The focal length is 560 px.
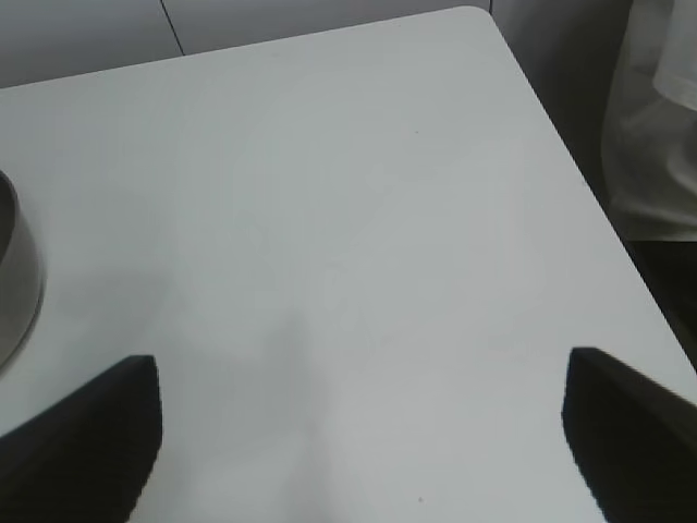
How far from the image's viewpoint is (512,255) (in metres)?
0.421

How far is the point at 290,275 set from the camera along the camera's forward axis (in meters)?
0.424

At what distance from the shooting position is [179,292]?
420mm

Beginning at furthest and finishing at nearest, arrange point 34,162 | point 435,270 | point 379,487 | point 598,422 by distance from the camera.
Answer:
1. point 34,162
2. point 435,270
3. point 379,487
4. point 598,422

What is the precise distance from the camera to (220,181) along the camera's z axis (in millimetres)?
499

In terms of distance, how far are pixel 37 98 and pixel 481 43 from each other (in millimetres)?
485

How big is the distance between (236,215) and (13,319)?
0.177 meters

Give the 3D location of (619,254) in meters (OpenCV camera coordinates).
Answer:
(0.197, 0.004, 0.415)

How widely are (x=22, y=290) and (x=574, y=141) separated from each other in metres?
0.759

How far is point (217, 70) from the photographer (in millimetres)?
620

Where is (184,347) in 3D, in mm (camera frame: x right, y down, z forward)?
(-116, 68, 388)

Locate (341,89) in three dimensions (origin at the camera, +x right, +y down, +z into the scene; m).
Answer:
(-0.011, -0.165, 0.579)

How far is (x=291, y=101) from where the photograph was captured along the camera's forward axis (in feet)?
1.874

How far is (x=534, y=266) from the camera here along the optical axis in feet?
1.355

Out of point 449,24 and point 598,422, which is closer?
point 598,422

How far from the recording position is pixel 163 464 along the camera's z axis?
1.102ft

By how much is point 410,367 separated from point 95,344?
0.721 ft

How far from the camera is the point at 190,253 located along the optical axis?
445 millimetres

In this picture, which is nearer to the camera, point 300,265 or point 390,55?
point 300,265

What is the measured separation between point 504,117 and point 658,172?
0.198m

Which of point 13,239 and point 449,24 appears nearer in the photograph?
point 13,239

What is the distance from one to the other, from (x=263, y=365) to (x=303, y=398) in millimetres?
37

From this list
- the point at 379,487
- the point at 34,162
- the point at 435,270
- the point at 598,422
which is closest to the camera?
the point at 598,422
